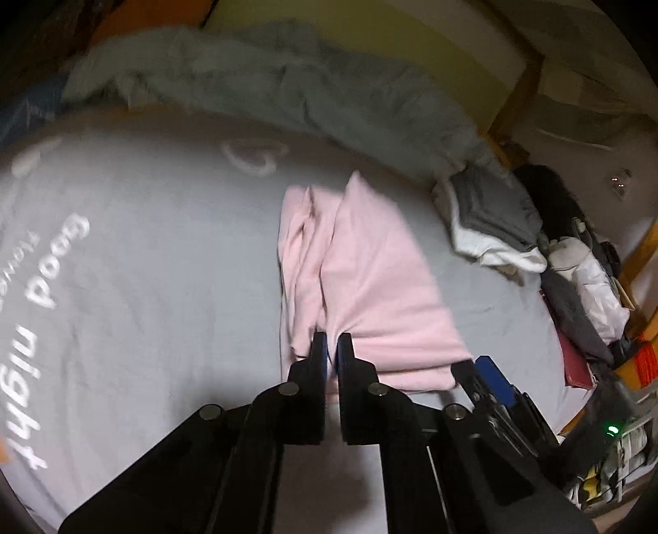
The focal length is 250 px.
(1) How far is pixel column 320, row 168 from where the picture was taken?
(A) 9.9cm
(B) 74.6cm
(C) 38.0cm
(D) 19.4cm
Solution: C
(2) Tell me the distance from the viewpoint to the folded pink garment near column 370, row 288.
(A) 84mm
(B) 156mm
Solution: B
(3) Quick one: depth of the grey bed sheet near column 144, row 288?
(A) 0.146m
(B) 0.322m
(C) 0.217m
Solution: A
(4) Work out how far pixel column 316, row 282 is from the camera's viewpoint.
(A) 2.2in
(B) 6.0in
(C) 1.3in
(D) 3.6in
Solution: B
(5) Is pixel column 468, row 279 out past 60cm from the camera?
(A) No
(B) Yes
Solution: A
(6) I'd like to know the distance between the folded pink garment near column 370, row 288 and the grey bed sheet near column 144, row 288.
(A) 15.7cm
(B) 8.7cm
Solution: A
